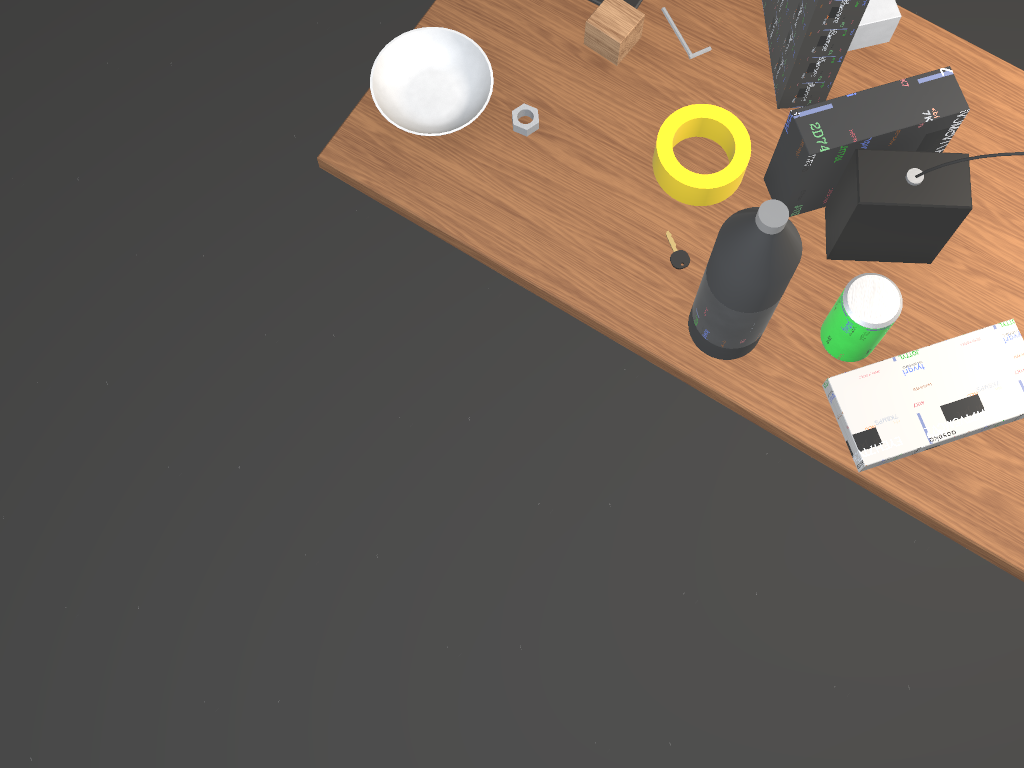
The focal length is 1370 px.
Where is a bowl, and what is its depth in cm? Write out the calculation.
Location: (431, 81)
Edge pixels: (370, 81), (492, 81)
Size in the image = 492 - 370 = 122 px
Physical size ≈ 15.1 cm
Depth = focal length · physical size / size in the image = 1370 · 15.1 / 122 = 169.6 cm
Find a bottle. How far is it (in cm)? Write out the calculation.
Location: (744, 280)
Edge pixels: (709, 260), (781, 296)
Size in the image = √((781 - 709)² + (296 - 260)²) = 80 px
Physical size ≈ 8.4 cm
Depth = focal length · physical size / size in the image = 1370 · 8.4 / 80 = 143.8 cm
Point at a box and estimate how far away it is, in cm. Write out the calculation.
Location: (930, 395)
Edge pixels: (918, 349), (949, 442)
Size in the image = √((949 - 918)² + (442 - 349)²) = 98 px
Physical size ≈ 11.4 cm
Depth = focal length · physical size / size in the image = 1370 · 11.4 / 98 = 159.4 cm
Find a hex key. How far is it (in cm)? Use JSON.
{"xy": [681, 38], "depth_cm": 173.8}
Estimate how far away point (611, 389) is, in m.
2.279
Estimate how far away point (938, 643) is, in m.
2.153
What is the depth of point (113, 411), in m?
2.265
